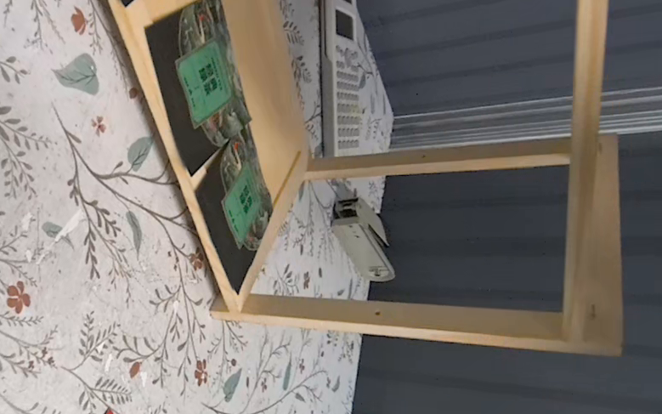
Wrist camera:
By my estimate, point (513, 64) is 84cm from the camera.
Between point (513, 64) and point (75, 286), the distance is 69cm.
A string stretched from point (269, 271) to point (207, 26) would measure 21cm.
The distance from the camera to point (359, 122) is 69cm.
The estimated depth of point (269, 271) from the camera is 51cm.
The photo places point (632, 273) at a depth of 80cm.
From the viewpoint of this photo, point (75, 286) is 27cm away.
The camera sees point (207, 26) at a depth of 36cm.
